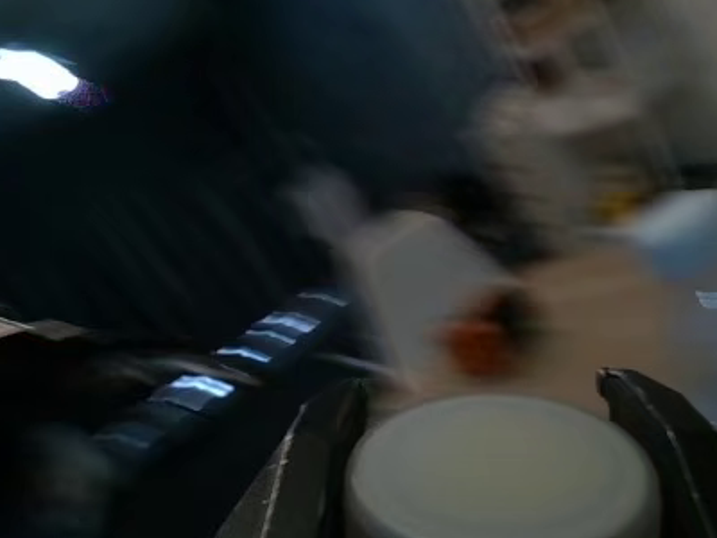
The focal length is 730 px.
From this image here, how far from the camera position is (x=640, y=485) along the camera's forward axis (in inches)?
3.00

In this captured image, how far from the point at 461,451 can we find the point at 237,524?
2.5cm

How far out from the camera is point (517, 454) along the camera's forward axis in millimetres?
79

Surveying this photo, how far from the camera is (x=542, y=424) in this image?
0.279ft

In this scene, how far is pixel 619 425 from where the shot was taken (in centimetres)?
9.3

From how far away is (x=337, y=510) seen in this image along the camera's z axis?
72 mm

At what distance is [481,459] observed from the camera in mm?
77

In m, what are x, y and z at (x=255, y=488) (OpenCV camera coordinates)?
(-0.010, 0.022, 0.074)

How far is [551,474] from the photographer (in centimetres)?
7.6

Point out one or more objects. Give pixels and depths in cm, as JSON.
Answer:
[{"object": "white cap", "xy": [499, 504], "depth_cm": 7.2}]

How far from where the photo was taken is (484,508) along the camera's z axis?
7.2 centimetres

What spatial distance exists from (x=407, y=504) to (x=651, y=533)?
0.087 feet

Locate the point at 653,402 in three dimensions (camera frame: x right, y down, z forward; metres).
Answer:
(0.039, 0.018, 0.093)
